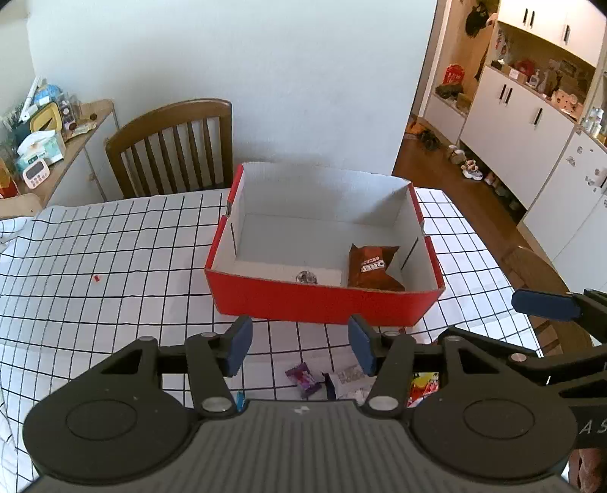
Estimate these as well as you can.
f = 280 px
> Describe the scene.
A robot gripper reaches over a table covered with a white cloth with dark grid lines. An open container and several small packaged items are on the table. Behind it are wooden chairs, a pale wall and white cabinets.
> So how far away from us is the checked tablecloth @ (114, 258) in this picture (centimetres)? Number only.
41.2
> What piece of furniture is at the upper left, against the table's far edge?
A wooden chair
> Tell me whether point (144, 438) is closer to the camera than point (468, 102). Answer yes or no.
yes
